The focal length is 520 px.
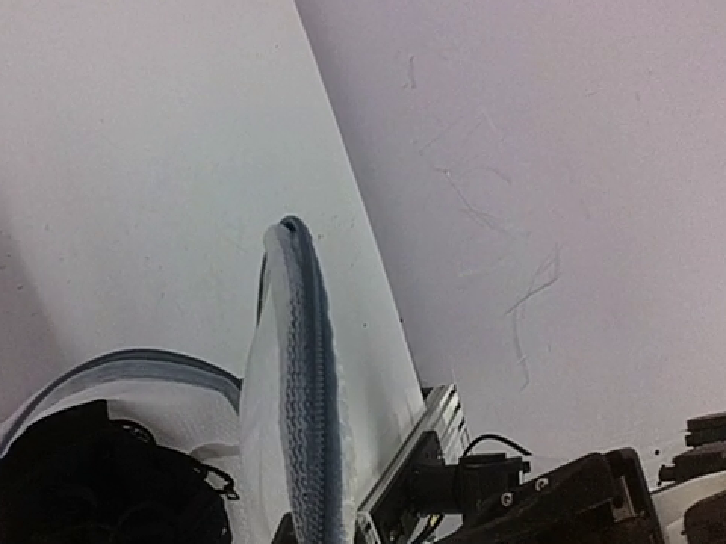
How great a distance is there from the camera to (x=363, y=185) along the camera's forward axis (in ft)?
2.386

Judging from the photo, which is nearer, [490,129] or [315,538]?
[315,538]

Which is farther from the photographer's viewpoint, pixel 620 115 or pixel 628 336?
pixel 628 336

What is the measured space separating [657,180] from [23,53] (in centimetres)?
66.6

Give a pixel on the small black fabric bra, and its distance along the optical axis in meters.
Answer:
(96, 526), 0.231 meters

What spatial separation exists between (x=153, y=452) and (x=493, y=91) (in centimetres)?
56.7

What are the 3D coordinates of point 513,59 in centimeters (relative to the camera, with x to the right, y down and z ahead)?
(19.4, -26.7, 60.2)

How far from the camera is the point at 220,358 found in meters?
0.397

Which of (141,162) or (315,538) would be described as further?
(141,162)

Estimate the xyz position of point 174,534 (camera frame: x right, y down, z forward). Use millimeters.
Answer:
(-107, 154, 261)

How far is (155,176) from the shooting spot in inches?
14.77

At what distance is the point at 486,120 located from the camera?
63.8 centimetres

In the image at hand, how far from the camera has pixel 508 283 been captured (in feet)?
2.235

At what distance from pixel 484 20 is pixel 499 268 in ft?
1.076

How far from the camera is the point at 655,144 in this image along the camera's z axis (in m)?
0.558

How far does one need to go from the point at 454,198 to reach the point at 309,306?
61.4cm

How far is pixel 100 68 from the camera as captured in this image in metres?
0.341

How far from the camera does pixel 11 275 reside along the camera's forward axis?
0.837 feet
